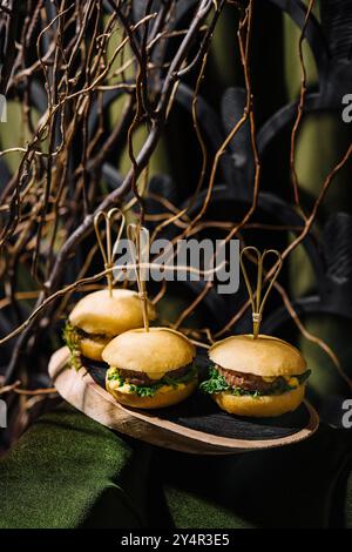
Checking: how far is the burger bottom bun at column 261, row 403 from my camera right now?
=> About 643 millimeters
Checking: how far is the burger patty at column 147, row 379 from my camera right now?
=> About 654 millimeters
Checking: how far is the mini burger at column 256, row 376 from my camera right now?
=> About 641 millimeters
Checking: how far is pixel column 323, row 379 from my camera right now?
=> About 813 millimeters
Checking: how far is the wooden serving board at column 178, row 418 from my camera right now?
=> About 659 millimeters
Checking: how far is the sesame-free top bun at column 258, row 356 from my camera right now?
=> About 641 millimeters
